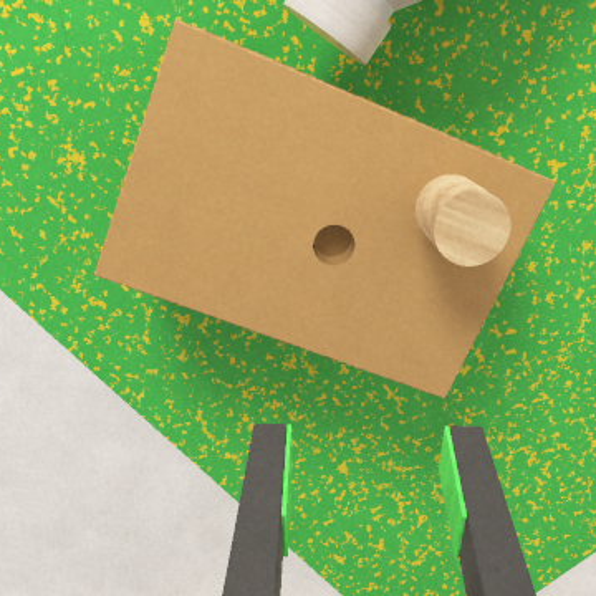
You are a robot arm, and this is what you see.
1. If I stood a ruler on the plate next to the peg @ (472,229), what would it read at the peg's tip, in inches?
1
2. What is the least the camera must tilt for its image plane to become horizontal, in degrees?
19
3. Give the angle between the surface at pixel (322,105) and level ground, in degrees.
0
